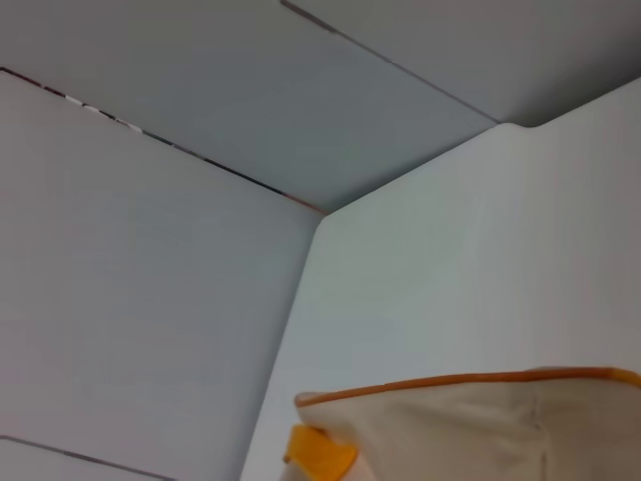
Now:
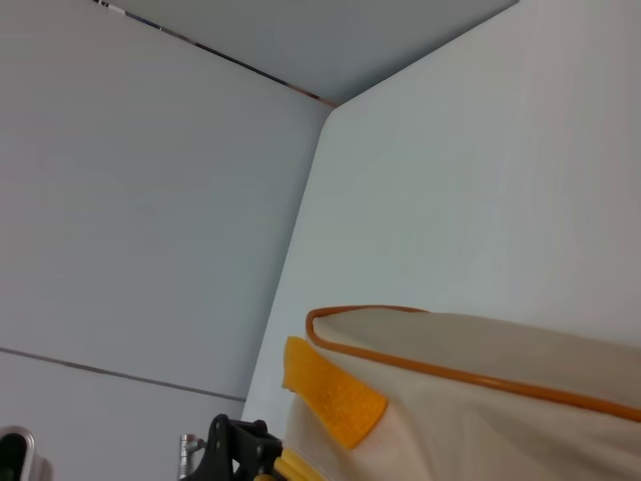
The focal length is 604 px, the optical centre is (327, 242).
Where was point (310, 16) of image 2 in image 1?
[305, 138]
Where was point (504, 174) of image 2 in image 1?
[469, 277]
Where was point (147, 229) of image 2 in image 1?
[149, 324]
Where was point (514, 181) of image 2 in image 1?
[477, 283]
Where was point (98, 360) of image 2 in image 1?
[94, 451]
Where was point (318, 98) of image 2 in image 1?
[312, 206]
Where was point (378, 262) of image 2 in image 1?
[362, 356]
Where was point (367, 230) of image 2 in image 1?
[353, 327]
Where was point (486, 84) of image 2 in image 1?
[454, 199]
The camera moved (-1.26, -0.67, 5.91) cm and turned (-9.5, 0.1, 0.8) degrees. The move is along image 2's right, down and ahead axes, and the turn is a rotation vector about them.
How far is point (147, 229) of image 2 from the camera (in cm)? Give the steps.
Match in image 1: (149, 324)
Lens distortion: small
Corrected for the turn = (149, 324) rotated by (9.5, -0.1, -0.8) degrees = (150, 226)
Parallax in x = 150 − 147 = 3 px, too small to triangulate
Depth ≈ 75.6 cm
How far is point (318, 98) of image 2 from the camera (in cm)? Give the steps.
Match in image 1: (312, 206)
Lens distortion: small
Corrected for the turn = (312, 206) rotated by (9.5, -0.1, -0.8) degrees = (309, 104)
Parallax in x = 309 − 318 = -9 px, too small to triangulate
Depth ≈ 86.2 cm
